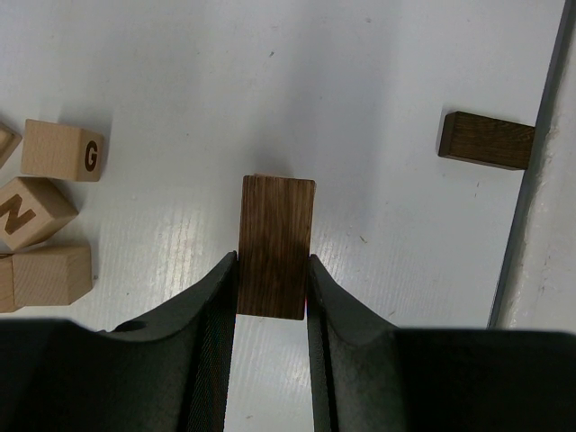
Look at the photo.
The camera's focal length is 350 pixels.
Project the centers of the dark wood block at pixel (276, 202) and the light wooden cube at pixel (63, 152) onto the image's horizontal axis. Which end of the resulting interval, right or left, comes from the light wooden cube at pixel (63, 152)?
Left
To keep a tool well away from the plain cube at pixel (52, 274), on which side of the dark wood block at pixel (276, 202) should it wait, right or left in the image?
Right
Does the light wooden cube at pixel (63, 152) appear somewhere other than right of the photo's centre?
Yes
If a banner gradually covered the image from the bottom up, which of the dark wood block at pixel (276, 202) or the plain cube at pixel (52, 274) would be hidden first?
The plain cube
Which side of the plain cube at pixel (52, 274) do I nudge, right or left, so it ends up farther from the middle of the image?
Right
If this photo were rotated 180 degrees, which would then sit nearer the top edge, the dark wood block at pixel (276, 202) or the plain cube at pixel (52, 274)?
The plain cube
